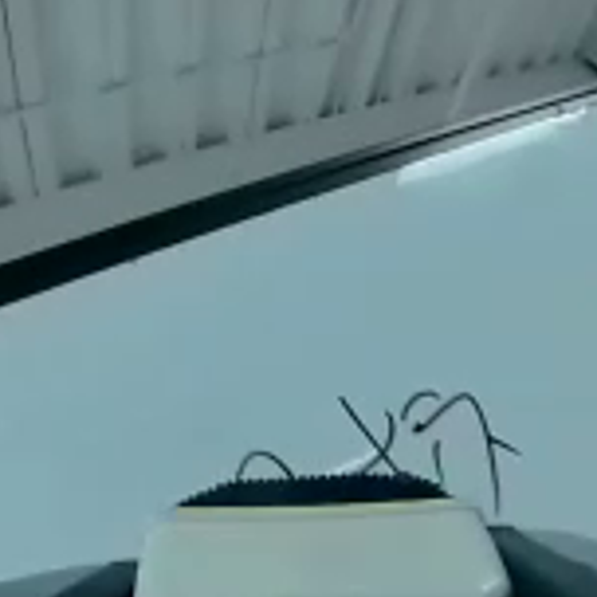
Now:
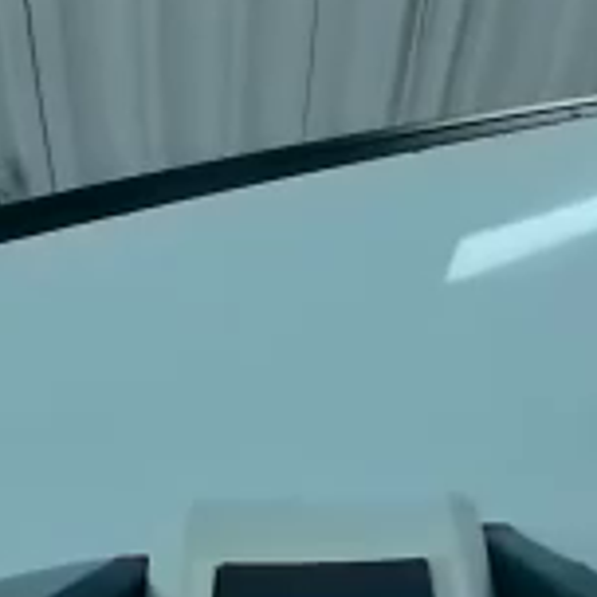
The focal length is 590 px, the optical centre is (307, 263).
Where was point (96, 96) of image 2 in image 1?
[61, 1]
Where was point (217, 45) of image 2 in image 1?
out of view
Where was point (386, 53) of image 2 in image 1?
out of view
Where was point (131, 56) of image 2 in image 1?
out of view
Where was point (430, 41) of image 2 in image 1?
out of view
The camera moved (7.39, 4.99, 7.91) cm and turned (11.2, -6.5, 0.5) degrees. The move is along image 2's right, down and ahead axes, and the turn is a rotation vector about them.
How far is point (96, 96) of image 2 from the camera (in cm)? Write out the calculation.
In image 1: (61, 1)
Lens distortion: too large to triangulate
Estimated depth ≈ 134.3 cm
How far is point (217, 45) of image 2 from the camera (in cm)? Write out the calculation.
In image 1: out of view, so can't triangulate
Estimated depth ≈ 141.9 cm
